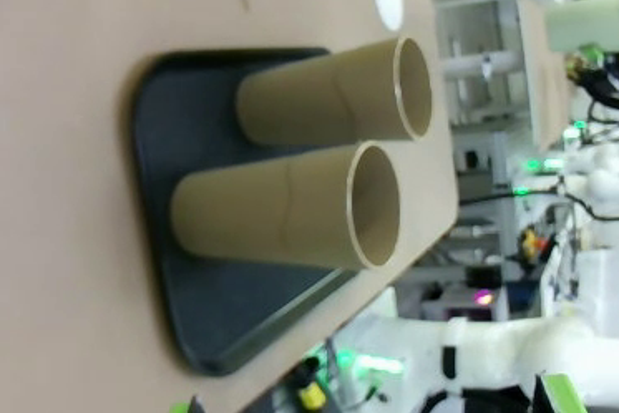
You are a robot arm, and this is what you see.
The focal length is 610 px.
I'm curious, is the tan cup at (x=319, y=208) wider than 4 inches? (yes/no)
No.
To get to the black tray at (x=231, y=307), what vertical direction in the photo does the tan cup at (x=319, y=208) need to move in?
Down.
